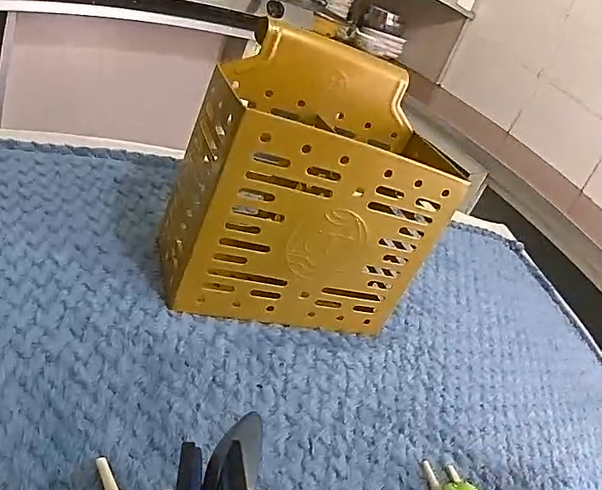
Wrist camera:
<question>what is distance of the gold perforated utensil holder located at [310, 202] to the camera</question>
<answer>274 millimetres.</answer>
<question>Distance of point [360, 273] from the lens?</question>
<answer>316 millimetres.</answer>
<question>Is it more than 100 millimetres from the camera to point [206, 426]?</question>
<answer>Yes.</answer>
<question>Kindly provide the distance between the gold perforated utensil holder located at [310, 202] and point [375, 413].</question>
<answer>129 millimetres.</answer>
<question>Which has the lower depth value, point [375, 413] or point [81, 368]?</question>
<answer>Point [81, 368].</answer>
